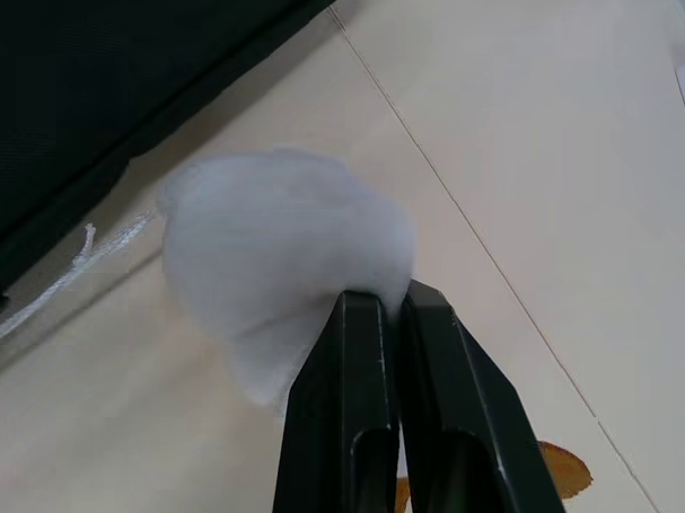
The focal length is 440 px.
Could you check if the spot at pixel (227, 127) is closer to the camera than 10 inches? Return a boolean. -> True
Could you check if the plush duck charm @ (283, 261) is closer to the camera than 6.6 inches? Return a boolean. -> True
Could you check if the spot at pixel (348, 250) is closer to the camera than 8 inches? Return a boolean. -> True
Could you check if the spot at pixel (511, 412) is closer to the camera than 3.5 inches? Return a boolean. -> True
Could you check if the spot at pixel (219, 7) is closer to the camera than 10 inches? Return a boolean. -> True
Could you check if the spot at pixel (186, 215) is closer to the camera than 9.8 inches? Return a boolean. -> True
